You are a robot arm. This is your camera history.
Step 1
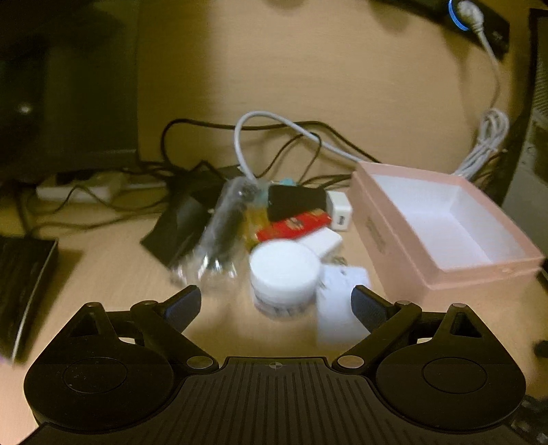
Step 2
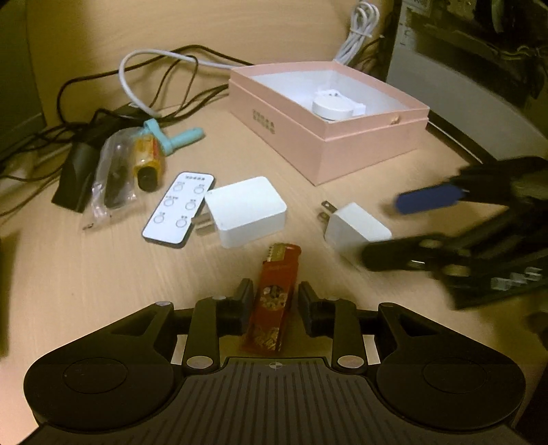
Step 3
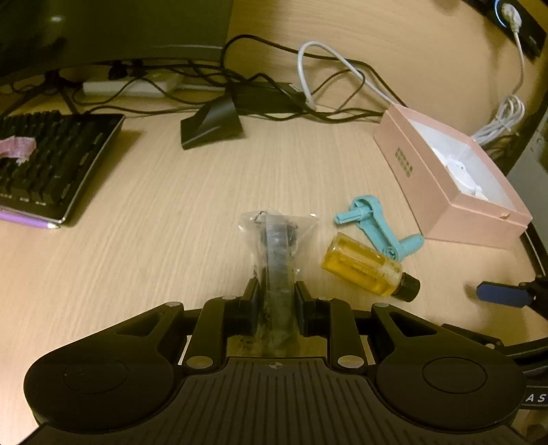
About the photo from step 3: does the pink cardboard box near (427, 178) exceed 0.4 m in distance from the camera no
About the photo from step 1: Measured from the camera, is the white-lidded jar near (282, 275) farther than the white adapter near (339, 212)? no
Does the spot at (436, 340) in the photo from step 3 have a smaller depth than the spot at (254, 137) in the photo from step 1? yes
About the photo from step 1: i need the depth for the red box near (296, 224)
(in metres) 0.238 m
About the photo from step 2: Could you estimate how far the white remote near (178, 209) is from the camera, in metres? 0.209 m
